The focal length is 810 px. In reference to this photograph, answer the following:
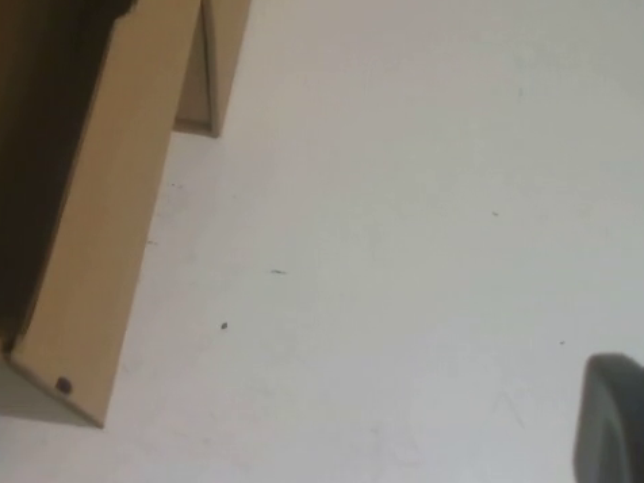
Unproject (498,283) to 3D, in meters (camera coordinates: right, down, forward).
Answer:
(0.105, 0.025, 0.487)

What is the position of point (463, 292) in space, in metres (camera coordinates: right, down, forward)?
(0.084, 0.030, 0.482)

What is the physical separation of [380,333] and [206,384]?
10.2cm

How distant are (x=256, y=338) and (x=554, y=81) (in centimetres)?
28.1

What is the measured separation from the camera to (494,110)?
55.3 centimetres

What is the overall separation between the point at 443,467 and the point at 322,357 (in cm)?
8.7

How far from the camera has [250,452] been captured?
42.7cm

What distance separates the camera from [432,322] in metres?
0.471

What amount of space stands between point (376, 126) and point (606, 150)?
15.3 centimetres

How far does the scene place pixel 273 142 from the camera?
20.74 inches

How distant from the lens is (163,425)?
16.95 inches

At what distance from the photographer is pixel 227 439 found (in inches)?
16.89

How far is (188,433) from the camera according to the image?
0.429 meters

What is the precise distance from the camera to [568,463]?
1.428 feet

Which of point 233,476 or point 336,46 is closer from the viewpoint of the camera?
point 233,476

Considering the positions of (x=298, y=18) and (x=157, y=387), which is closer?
(x=157, y=387)

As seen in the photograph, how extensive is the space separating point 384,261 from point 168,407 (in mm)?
152

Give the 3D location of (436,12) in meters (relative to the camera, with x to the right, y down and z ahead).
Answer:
(0.082, -0.165, 0.594)

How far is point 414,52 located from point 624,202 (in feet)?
0.573

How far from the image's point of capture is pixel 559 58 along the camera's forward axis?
58.0 centimetres

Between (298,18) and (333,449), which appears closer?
(333,449)
